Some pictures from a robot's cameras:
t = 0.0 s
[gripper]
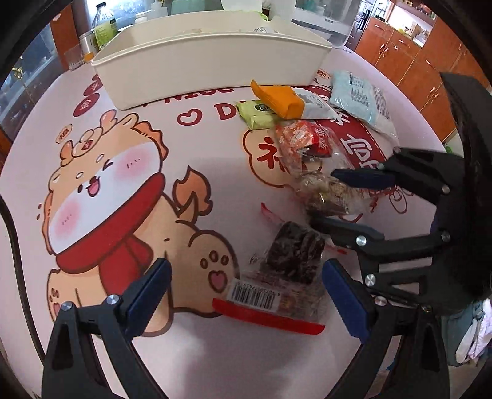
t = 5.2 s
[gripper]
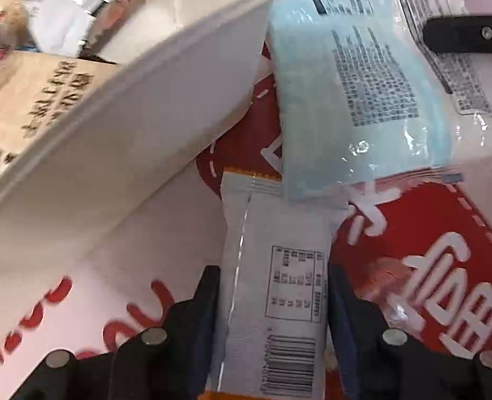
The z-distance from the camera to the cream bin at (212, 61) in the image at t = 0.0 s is 17.0 cm.
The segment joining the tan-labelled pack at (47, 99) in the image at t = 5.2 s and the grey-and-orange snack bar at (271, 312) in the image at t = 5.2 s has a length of 13.2 cm.
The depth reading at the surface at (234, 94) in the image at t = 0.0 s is 21.5 cm.
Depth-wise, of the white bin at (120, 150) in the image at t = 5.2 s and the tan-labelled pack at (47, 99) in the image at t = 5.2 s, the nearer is the white bin.
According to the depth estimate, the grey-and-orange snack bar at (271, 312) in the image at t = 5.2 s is 10.2 cm from the camera.
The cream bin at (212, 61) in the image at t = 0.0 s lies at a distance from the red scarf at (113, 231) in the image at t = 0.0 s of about 20.8 cm.
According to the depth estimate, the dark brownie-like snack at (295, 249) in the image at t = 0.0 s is 12.7 cm from the camera.
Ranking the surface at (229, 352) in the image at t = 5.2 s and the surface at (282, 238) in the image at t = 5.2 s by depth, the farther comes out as the surface at (282, 238) in the image at t = 5.2 s.
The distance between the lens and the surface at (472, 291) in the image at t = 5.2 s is 13.9 cm.
